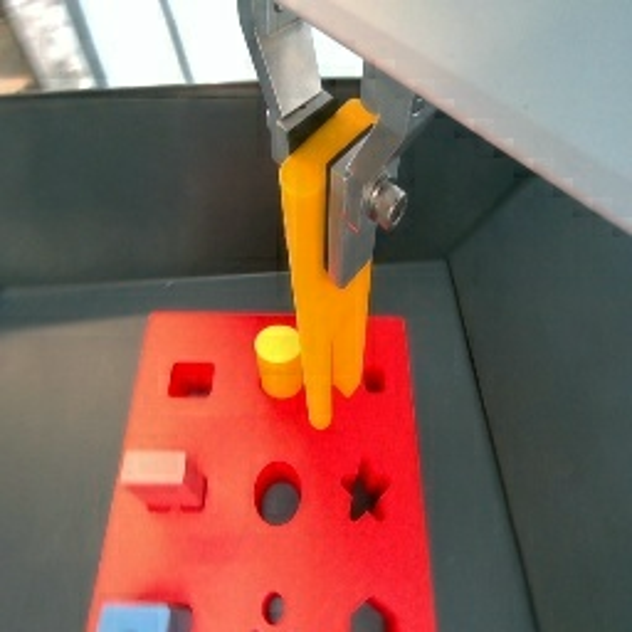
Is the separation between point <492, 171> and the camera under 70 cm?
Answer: Yep.
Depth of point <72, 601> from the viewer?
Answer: It's about 29.8 cm away.
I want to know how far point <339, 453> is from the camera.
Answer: Looks like 29.8 cm.
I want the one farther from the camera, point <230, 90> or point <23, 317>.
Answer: It's point <23, 317>.
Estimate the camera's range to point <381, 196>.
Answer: I'd estimate 12.1 cm.
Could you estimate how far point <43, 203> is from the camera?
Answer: Maybe 36.1 cm.
